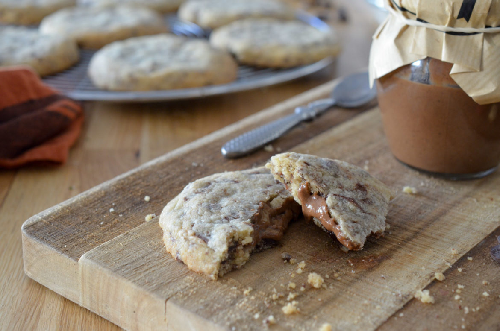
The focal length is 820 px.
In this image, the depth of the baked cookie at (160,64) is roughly 57 centimeters.
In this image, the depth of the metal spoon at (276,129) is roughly 48 centimeters.
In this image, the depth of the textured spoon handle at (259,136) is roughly 47 centimeters.
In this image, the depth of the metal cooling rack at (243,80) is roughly 61 centimeters.
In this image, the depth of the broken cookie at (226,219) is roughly 38 centimeters.
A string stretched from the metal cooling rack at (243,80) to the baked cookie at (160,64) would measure 7 centimeters.
